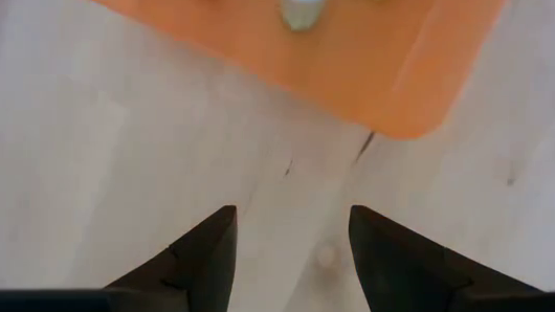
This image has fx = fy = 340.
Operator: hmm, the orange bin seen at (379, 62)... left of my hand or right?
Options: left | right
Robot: right
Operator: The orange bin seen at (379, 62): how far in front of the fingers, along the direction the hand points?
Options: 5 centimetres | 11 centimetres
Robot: 11 centimetres
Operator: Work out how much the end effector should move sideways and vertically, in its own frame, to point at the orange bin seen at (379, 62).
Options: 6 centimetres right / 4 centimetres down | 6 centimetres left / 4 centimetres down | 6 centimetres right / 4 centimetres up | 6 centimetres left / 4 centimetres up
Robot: 6 centimetres right / 4 centimetres up
